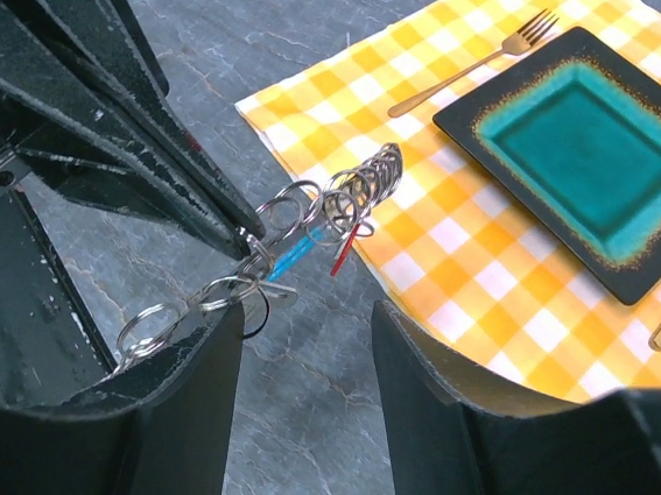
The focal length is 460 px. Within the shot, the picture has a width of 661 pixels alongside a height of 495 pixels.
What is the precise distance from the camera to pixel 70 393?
29.2 centimetres

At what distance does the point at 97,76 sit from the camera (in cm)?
11.7

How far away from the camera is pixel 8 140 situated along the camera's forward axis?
136mm

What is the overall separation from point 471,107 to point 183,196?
33.1 cm

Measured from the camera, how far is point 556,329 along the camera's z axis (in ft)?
1.105

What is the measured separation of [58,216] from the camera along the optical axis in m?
0.345

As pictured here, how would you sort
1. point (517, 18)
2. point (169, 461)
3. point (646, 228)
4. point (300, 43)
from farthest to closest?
point (517, 18)
point (300, 43)
point (646, 228)
point (169, 461)

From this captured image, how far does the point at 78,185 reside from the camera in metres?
0.156

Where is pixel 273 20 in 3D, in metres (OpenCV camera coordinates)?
(-0.058, -0.229, 0.453)

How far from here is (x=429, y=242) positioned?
14.08 inches

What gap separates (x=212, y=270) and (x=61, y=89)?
9.26 inches

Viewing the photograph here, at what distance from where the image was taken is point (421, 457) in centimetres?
8.5

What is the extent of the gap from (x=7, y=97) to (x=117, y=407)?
11.1 cm

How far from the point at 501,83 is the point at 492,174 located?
0.323 feet

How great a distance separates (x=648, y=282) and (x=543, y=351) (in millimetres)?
94

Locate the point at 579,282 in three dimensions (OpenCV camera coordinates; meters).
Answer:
(0.191, 0.027, 0.354)

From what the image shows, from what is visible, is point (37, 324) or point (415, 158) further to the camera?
point (415, 158)

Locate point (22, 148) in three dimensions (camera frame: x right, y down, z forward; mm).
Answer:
(-98, -31, 139)

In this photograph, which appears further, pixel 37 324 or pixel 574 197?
pixel 574 197

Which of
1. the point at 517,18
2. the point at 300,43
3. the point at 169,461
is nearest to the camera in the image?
the point at 169,461

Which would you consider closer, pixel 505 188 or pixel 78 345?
pixel 78 345

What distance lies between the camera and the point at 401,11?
0.474m

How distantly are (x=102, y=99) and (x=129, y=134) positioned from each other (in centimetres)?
1.2
